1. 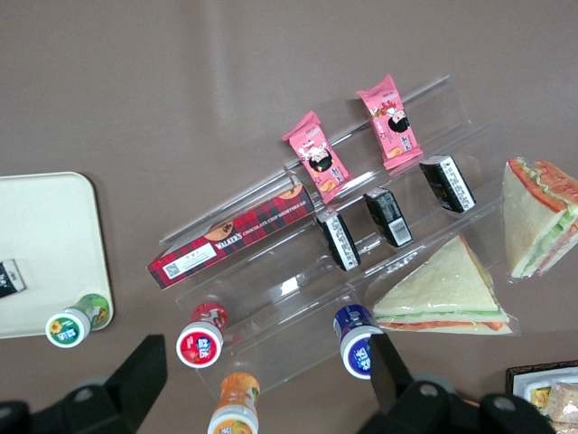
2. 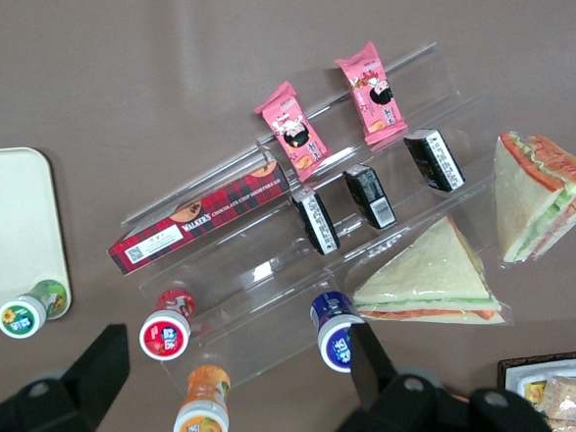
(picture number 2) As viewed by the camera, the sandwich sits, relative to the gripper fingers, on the right.
